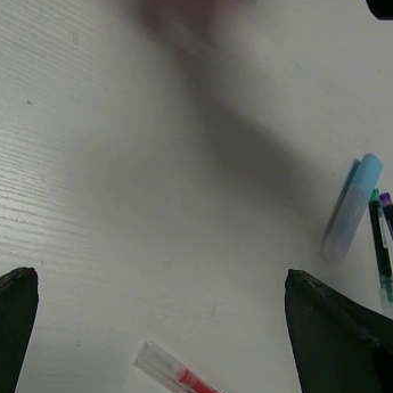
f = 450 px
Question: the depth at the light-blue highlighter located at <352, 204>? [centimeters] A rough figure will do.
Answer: Roughly 40 cm

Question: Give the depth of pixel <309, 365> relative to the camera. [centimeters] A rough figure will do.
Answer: Roughly 12 cm

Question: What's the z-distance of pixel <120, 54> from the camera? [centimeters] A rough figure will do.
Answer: Roughly 28 cm

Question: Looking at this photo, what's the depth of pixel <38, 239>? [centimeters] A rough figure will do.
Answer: Roughly 23 cm

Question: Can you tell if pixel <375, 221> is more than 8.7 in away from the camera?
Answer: Yep

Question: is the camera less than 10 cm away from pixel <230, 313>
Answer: Nope

